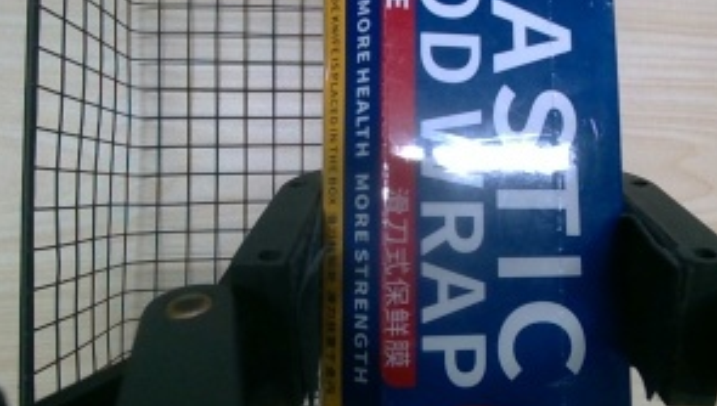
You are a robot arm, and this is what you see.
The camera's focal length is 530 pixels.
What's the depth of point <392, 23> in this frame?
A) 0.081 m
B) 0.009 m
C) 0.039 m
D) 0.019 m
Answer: A
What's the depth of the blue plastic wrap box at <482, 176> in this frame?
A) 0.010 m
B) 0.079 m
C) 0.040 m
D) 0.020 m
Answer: B
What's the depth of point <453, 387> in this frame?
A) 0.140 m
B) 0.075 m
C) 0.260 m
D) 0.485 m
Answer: B
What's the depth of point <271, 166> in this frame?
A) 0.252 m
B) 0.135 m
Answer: A
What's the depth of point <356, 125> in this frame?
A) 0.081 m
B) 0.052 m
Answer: A
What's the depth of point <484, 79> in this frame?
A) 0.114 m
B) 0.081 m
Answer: B
